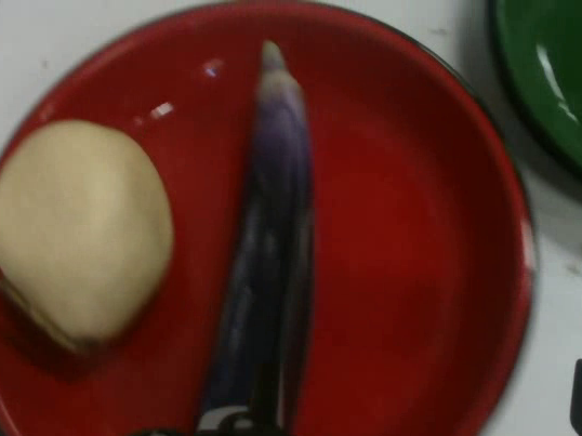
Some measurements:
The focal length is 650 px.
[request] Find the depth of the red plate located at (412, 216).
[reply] 30.1 centimetres
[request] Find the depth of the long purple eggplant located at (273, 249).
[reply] 27.8 centimetres
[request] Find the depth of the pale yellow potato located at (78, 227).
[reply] 26.6 centimetres
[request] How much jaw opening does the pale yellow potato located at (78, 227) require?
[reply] 8.6 centimetres
